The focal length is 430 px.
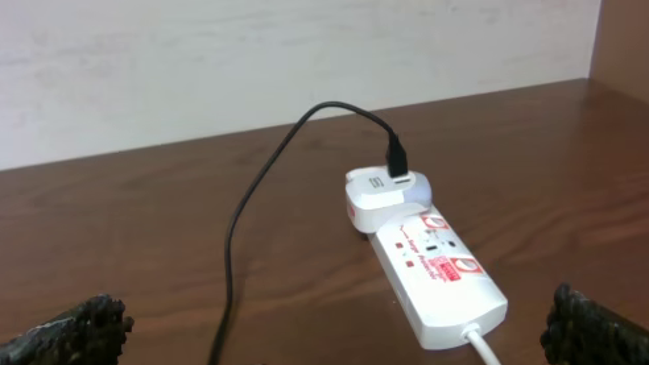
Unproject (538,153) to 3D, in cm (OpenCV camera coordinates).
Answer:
(24.7, -3.4, 49.0)

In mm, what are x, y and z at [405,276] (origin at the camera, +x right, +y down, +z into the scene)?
(58, 67, 307)

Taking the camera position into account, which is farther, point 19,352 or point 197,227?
point 197,227

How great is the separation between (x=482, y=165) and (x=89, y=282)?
0.41 metres

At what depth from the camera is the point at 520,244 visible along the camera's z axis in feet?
1.19

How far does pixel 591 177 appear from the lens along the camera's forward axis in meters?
0.44

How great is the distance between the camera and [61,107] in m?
0.54

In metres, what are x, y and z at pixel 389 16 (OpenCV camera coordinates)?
(0.088, -0.224, 0.571)

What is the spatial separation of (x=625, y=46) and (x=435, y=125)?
0.31m

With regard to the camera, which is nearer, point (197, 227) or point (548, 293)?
point (548, 293)

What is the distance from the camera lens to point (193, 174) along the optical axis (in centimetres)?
52.1

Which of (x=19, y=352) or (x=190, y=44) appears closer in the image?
(x=19, y=352)

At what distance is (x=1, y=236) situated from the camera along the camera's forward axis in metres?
0.45

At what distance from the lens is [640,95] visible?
0.60 meters

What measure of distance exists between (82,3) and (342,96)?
340 mm

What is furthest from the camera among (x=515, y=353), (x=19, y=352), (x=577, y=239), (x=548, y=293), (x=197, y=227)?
(x=197, y=227)

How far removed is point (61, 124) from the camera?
0.55 metres

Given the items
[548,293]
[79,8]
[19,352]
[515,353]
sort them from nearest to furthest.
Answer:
[19,352]
[515,353]
[548,293]
[79,8]

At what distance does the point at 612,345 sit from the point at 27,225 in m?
0.54

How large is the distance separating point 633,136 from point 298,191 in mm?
404

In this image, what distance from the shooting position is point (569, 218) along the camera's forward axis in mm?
389

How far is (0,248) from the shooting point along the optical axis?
428 mm

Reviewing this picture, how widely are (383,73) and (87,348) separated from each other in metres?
0.57
